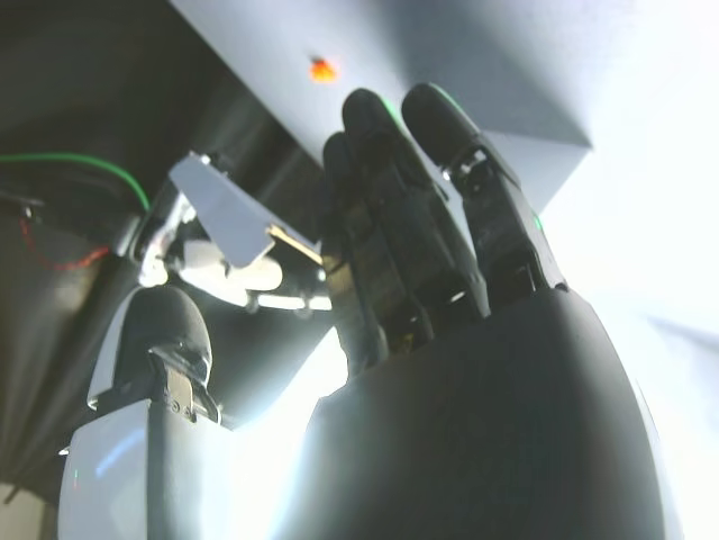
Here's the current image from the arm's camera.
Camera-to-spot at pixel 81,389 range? 79.3 cm
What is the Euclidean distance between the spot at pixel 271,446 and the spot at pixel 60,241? 59.4 cm
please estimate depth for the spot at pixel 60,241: 73.0 cm
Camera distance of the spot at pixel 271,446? 61.7 cm
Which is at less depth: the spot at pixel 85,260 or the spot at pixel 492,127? the spot at pixel 492,127
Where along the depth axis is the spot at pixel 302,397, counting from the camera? 65.0 cm
